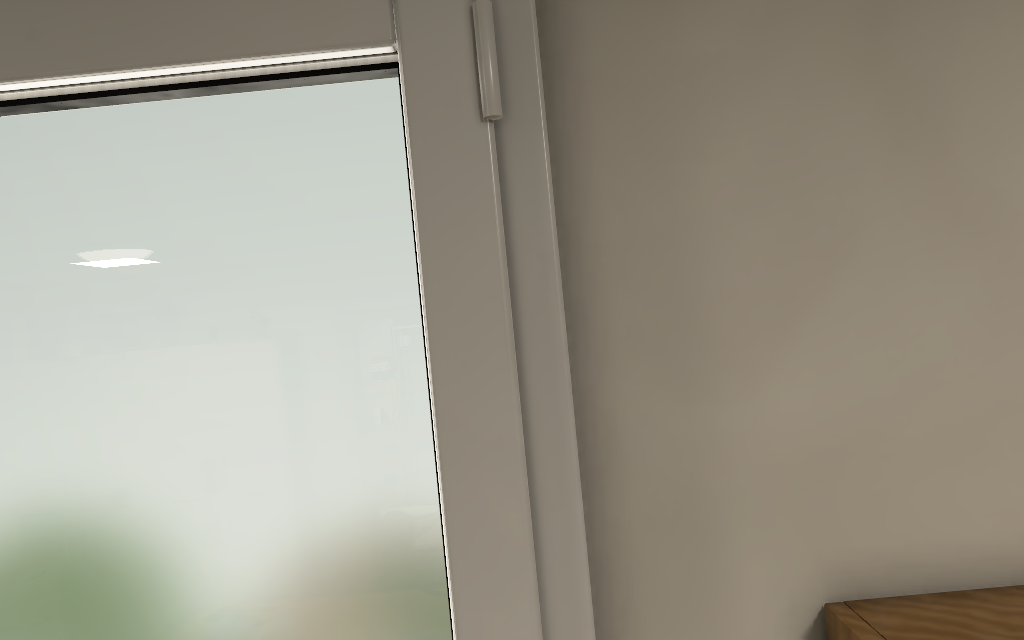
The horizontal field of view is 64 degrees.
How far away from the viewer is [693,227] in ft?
2.165

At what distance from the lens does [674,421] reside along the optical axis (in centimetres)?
66.0

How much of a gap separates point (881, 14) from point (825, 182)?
14.3 cm

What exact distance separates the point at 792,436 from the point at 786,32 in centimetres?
32.7

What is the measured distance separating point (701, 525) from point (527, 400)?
7.63 inches

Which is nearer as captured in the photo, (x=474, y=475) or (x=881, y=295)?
(x=474, y=475)

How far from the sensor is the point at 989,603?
0.626m

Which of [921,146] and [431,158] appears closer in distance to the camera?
[431,158]

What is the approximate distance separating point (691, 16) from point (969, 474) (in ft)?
1.422

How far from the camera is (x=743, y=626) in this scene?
0.660m

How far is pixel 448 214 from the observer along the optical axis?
565mm

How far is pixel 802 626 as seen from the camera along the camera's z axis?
0.659m

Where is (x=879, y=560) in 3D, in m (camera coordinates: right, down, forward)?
(0.297, 0.195, 0.659)

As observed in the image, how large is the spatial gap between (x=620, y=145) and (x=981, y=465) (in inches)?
15.35

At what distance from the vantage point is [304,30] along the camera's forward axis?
56.6 centimetres

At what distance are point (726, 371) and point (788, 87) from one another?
0.772ft

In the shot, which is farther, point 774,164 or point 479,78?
point 774,164

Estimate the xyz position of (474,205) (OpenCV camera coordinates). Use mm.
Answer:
(-26, -79, 565)

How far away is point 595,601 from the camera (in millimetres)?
661

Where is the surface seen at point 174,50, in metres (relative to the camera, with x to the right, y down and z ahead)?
(-0.235, -0.188, 0.567)

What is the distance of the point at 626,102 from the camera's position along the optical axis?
660mm
